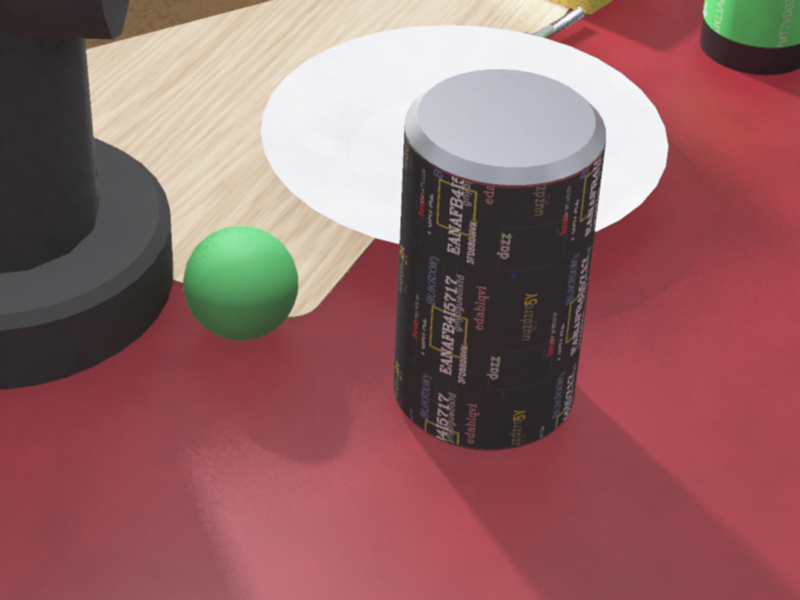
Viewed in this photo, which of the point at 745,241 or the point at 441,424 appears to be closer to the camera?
the point at 441,424

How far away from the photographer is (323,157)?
772 millimetres

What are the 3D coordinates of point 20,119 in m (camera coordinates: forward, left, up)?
(0.628, 0.129, 0.061)

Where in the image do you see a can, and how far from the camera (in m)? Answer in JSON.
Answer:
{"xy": [495, 255], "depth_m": 0.594}

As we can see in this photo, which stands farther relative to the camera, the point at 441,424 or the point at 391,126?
the point at 391,126

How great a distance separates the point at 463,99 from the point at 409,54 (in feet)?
0.760

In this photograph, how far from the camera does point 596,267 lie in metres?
0.738

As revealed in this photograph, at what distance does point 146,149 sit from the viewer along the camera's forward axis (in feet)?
2.591

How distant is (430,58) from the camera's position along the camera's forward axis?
83.3cm

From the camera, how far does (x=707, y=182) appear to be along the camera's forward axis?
78.7cm

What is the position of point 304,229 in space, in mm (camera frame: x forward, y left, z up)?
(749, 39, 29)

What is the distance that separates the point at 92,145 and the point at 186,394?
0.098 metres

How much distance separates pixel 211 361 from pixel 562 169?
17.3 centimetres

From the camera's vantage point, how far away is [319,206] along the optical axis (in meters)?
0.733

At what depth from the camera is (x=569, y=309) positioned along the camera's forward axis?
0.622 metres

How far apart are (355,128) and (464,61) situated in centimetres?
6.8

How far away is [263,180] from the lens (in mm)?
775

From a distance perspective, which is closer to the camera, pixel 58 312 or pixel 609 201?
pixel 58 312
